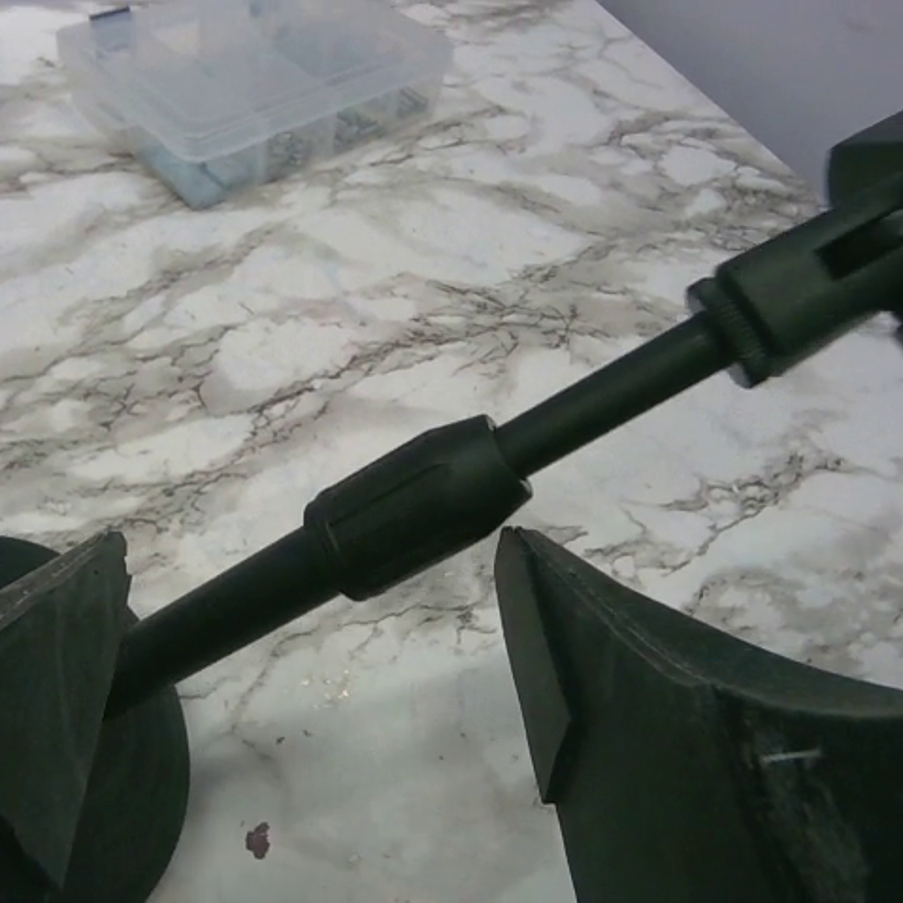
does the gripper need to shift right to line up with the black round-based stand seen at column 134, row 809
True or false? False.
